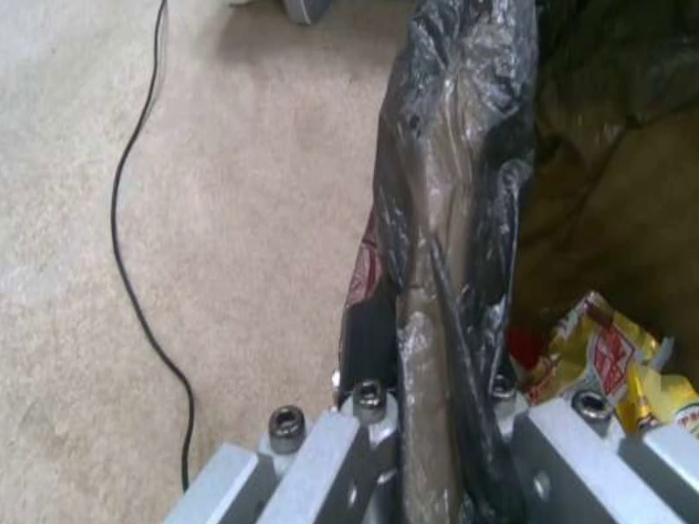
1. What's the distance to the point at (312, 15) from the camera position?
77.5 cm
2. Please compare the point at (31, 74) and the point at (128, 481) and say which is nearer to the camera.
The point at (128, 481)
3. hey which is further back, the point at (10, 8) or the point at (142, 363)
The point at (10, 8)
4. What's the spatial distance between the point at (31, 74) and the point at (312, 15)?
56.1 cm
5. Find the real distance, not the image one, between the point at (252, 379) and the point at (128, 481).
16.1 cm
